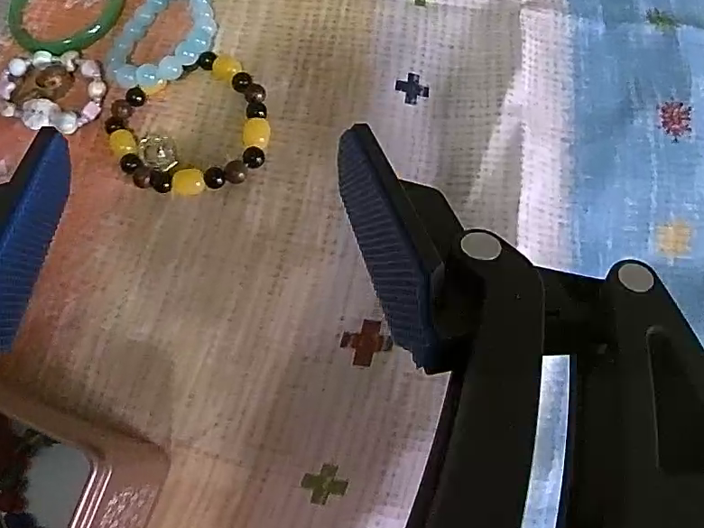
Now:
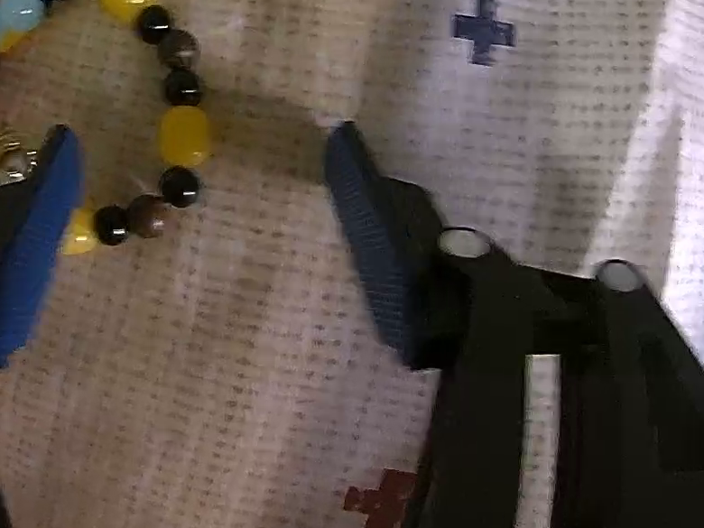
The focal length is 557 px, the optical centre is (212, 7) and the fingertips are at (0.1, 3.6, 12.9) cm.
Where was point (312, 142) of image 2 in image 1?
[322, 139]
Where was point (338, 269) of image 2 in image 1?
[335, 202]
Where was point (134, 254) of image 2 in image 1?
[224, 195]
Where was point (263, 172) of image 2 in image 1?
[296, 153]
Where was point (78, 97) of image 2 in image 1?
[196, 118]
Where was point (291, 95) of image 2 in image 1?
[311, 117]
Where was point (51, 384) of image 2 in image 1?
[167, 272]
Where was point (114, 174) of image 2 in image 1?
[214, 156]
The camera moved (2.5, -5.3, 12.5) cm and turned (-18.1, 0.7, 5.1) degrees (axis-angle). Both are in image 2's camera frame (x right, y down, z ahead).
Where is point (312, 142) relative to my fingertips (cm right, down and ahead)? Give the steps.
Match in image 1: (322, 139)
Lens distortion: small
Without the rotation = (322, 139) rotated by (18.1, -0.7, -5.1) degrees = (316, -49)
Parallax in y = -49 - 142 = -191 px
Pixels from centre = -49 - 7 = -56 px
Depth = (focal length * move down - pixels from centre * move ahead) / parallax = (557 * (-5.3) - (-56) * 12.5) / (-191) = (-2952.1 - (-700)) / (-191) = -2252.1 / (-191) = 11.8 cm
Right of the camera ~ 2.2 cm
Down from the camera ~ 3.0 cm
Offset = (right, down, depth) - fingertips = (2.2, 3.0, 11.8) - (0.1, 3.6, 12.9) = (2.1, -0.6, -1.1) cm
Between the fingers? maybe
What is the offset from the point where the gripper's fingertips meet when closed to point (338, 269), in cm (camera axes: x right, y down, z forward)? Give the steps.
Match in image 1: (335, 202)
Lens distortion: large, but it has little effect on this depth
Without the rotation = (335, 202) rotated by (18.1, -0.7, -5.1) degrees = (330, 8)
Parallax in y = 8 - 269 = -261 px
Pixels from centre = 8 - 7 = 1 px
Depth = (focal length * move down - pixels from centre * move ahead) / parallax = (557 * (-5.3) - 1 * 12.5) / (-261) = (-2952.1 - 12.5) / (-261) = -2964.6 / (-261) = 11.4 cm
Right of the camera ~ 2.8 cm
Down from the camera ~ 6.0 cm
Offset = (right, down, depth) - fingertips = (2.8, 6.0, 11.4) - (0.1, 3.6, 12.9) = (2.7, 2.4, -1.5) cm
Between the fingers? maybe
